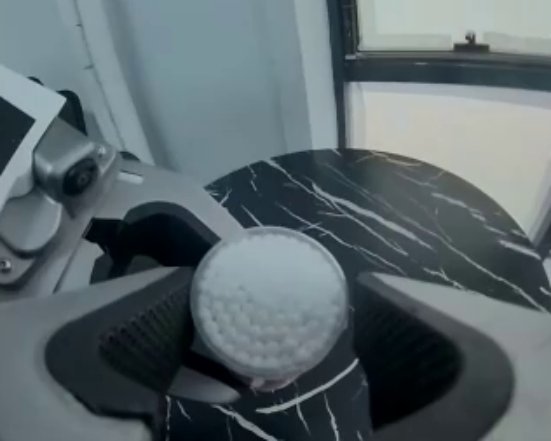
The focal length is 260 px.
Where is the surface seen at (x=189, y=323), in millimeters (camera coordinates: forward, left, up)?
(102, 32, -41)

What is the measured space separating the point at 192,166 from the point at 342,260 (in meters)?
0.857

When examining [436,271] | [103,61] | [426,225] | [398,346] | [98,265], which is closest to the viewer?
[398,346]

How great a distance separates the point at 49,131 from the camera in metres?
0.085

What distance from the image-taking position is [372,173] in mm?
633

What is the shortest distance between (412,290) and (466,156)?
1066 mm

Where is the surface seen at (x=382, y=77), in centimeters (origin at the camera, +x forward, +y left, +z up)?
(76.3, -37.2, 46.5)

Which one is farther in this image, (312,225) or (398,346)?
(312,225)

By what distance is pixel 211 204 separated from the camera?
0.508 ft

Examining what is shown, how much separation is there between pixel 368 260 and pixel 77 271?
1.450 feet

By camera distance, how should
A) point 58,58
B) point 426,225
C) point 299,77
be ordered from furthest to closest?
1. point 58,58
2. point 299,77
3. point 426,225

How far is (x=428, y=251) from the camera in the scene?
44.9 centimetres

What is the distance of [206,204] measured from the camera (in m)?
0.152

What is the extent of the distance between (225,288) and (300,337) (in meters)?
0.030

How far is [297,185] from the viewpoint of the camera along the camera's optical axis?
2.151 feet

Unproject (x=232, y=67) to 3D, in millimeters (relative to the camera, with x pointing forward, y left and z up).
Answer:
(688, 131, 450)

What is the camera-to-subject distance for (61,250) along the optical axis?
0.100 metres

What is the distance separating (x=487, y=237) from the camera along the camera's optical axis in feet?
1.420

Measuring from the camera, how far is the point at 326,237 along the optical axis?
523mm

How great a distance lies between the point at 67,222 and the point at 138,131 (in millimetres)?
940

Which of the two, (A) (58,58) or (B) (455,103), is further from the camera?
(A) (58,58)

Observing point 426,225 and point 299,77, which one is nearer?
point 426,225

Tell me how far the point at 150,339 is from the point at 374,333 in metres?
0.070
